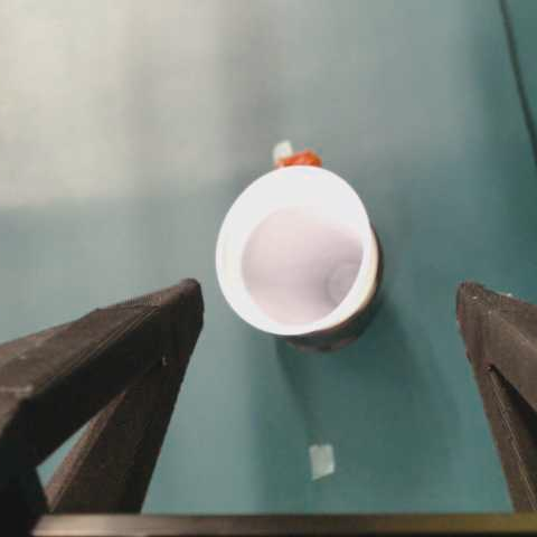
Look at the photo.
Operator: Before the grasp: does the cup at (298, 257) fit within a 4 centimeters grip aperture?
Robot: Nope
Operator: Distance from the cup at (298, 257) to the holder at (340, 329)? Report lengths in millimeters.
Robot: 51 millimeters or so.
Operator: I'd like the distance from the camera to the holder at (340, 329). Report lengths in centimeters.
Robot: Its depth is about 35.4 centimeters.
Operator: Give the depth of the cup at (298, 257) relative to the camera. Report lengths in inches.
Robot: 14.9 inches, roughly.
